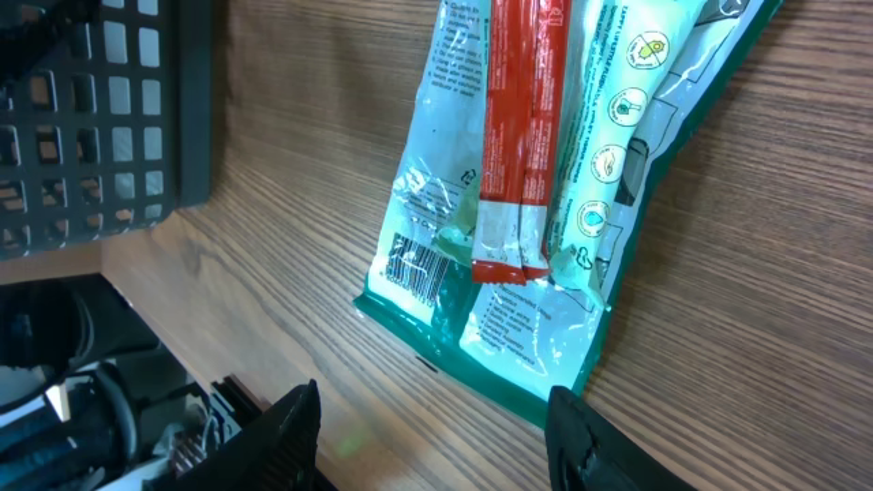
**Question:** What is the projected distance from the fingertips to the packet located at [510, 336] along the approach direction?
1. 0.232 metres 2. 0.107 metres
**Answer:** 2.

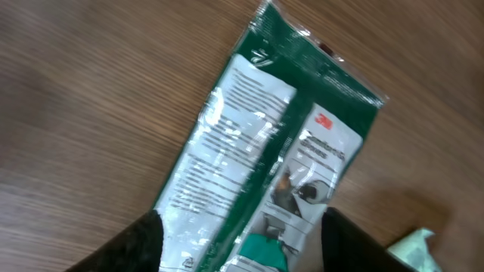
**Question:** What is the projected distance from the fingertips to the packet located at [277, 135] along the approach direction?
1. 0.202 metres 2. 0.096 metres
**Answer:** 2.

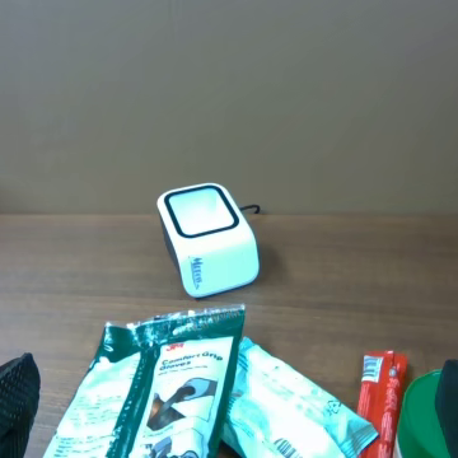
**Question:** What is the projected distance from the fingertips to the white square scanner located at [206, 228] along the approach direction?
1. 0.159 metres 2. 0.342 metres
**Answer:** 2.

